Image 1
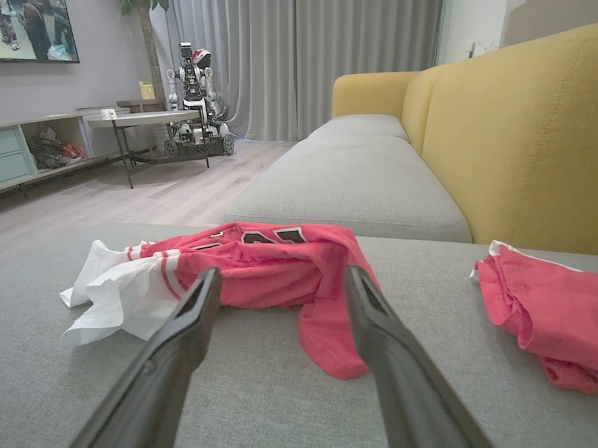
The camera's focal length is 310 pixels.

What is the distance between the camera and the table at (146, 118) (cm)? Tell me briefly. Approximately 185.5 centimetres.
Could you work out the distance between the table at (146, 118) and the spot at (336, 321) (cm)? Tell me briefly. Around 201.6 centimetres, point to point.
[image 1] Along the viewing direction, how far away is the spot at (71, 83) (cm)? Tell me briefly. 231.4 centimetres, roughly.
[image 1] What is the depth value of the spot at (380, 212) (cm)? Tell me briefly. Estimated at 64.8 centimetres.
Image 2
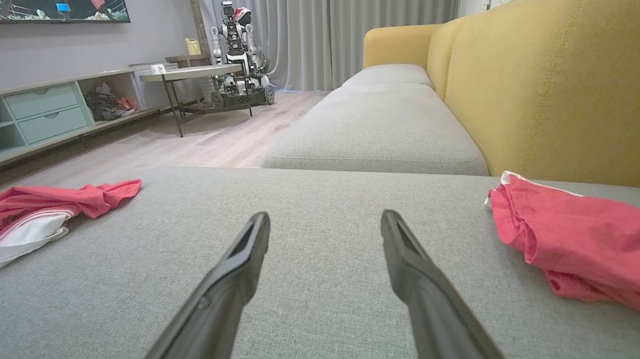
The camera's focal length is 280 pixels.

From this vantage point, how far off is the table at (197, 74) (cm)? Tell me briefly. It's 191.4 centimetres away.
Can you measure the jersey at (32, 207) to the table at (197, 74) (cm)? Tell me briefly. 178.0 centimetres
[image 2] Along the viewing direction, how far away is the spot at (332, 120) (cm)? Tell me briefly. Estimated at 83.7 centimetres.
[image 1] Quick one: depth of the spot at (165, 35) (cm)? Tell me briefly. The depth is 324.3 centimetres.
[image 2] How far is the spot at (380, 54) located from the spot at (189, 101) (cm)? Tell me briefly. They're about 209.3 centimetres apart.
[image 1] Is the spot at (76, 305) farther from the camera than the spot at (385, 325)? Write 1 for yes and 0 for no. 1
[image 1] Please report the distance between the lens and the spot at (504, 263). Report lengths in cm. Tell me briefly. Roughly 30.1 centimetres from the viewpoint.
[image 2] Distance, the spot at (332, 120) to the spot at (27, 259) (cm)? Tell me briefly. About 69.7 centimetres apart.
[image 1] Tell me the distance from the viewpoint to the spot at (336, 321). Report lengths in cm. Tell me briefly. Somewhere near 24.3 centimetres.
